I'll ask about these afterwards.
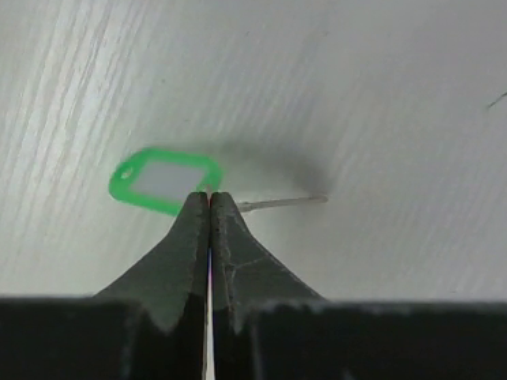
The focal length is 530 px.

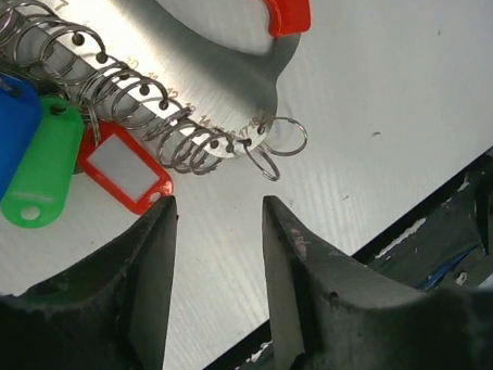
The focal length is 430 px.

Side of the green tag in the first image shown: left.
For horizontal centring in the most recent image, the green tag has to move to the right.
